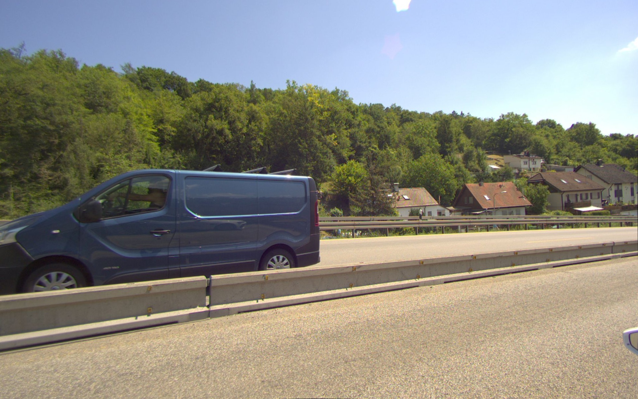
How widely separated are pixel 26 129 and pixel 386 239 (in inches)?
2062

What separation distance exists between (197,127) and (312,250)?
6764 cm

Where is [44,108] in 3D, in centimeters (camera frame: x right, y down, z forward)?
(-3531, -1141, 4165)

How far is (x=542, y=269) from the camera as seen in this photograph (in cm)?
767

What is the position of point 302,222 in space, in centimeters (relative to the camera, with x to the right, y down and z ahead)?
(-35, 37, 597)

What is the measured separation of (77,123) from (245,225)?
51781mm

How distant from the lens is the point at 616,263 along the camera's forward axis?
8.65 m

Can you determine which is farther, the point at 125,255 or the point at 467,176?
the point at 467,176

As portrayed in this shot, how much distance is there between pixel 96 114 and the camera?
4498cm

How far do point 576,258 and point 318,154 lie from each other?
186 ft

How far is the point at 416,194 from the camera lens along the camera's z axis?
5701cm

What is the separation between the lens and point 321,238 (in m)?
6.09

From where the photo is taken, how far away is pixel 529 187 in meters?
62.7

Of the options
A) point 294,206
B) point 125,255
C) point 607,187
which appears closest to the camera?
point 125,255

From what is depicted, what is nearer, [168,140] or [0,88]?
[0,88]

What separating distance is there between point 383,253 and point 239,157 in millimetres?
65856

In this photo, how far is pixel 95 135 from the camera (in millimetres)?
44452

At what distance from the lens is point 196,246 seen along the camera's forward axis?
5047 mm

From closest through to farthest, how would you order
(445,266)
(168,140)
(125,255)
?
(125,255) → (445,266) → (168,140)

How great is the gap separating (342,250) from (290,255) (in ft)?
3.95

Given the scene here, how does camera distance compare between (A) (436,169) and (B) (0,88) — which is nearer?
(B) (0,88)

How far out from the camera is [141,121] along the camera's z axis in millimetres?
58193

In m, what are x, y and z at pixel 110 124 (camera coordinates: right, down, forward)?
(-29.55, -10.38, 45.81)
